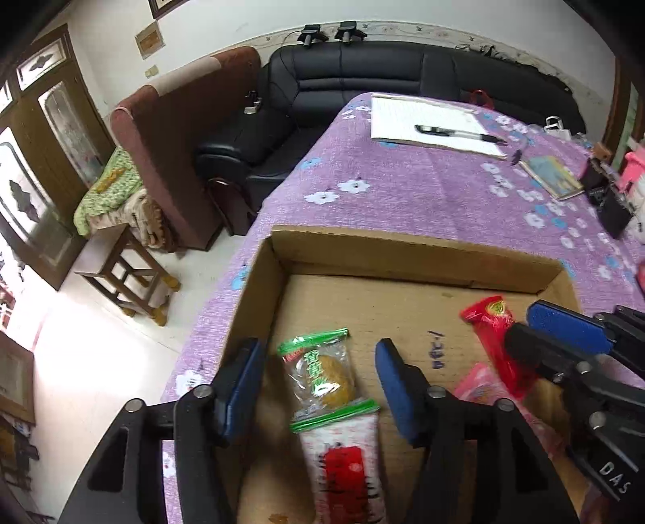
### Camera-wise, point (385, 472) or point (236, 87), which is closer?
point (385, 472)

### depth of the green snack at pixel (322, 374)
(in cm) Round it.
11

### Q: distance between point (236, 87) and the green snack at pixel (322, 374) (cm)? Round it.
144

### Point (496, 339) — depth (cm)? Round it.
11

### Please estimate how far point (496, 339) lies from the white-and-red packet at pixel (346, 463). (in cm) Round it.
10

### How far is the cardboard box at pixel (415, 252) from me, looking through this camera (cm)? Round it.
13

